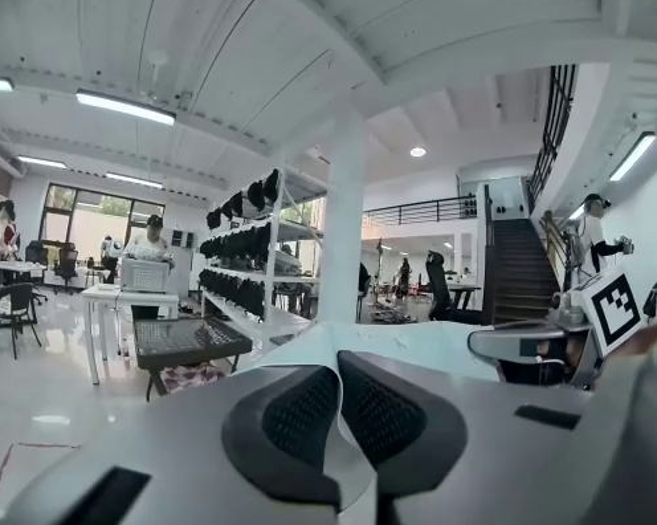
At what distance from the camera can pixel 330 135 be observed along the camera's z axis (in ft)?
6.718

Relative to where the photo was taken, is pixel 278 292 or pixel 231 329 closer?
pixel 231 329

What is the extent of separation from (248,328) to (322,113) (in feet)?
7.643

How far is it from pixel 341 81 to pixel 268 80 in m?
0.741

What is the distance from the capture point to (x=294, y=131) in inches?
91.21

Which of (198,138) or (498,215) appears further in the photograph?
(498,215)

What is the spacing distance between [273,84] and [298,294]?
2969mm

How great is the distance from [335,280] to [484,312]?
7.290ft

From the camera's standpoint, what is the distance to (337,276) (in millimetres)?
1581

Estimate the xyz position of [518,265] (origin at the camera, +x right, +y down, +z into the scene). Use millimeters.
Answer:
(4012, 100, 3256)

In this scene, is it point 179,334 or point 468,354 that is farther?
point 179,334

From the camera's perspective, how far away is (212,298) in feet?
7.859

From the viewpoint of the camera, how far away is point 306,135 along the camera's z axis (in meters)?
2.120

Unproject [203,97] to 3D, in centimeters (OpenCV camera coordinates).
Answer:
(-146.7, -189.5, 168.9)

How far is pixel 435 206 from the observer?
22.351 ft

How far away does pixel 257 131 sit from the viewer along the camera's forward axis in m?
2.433

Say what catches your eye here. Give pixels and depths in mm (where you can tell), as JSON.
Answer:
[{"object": "table", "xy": [184, 340], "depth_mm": 962}, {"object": "cloth", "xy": [431, 342]}]

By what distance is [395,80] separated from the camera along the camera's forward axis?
1.323 m
